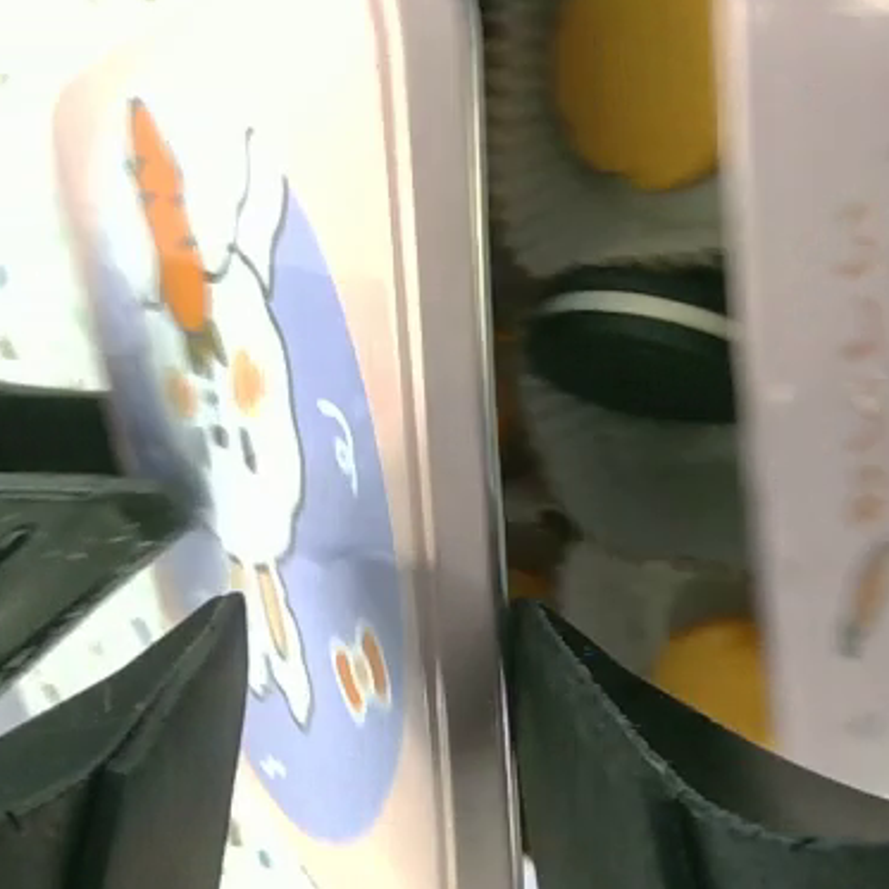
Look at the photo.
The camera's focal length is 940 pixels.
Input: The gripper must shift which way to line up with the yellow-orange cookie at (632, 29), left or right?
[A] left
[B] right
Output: [B]
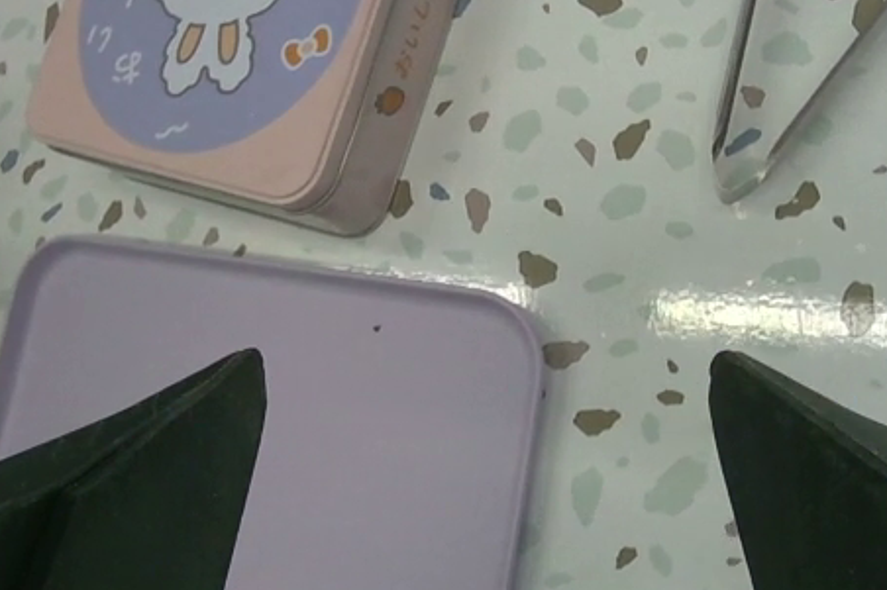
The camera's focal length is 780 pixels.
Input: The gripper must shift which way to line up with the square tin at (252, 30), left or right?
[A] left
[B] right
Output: [A]
